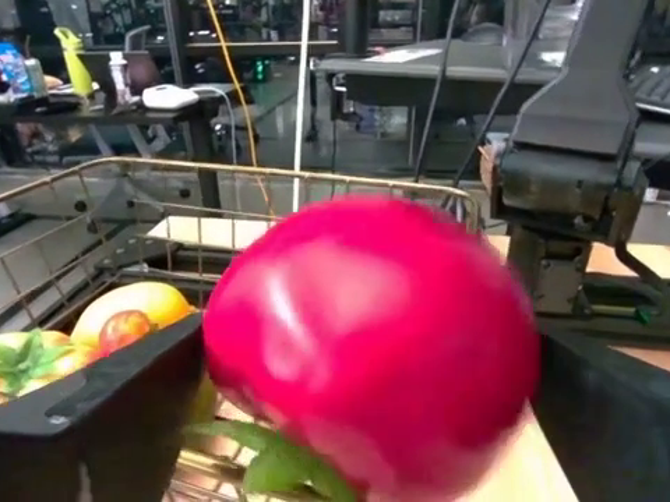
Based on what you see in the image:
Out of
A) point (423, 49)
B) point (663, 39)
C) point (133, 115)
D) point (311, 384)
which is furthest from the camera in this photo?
point (663, 39)

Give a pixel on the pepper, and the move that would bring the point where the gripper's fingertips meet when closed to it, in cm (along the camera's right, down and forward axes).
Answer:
[370,342], offset (-0.2, -0.5, -3.4)

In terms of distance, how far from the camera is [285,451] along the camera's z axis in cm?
8.5

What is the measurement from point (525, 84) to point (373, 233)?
61.9cm

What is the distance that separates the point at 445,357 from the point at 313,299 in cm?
2.5

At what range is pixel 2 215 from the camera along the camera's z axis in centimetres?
251.3

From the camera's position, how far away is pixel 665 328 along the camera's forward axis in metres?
0.333

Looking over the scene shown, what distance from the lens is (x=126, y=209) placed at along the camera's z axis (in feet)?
8.119

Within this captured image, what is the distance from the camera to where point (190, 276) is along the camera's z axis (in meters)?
0.393

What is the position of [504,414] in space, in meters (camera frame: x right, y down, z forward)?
(0.031, 0.030, 0.083)

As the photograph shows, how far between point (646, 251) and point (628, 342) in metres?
0.176

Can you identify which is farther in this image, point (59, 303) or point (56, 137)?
point (56, 137)

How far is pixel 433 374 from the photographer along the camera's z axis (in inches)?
3.03

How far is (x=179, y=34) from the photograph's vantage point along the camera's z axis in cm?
233.9

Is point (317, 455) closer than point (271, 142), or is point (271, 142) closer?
point (317, 455)

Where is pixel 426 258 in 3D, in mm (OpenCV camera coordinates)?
(17, 1, 84)

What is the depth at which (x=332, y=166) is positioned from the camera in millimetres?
2702
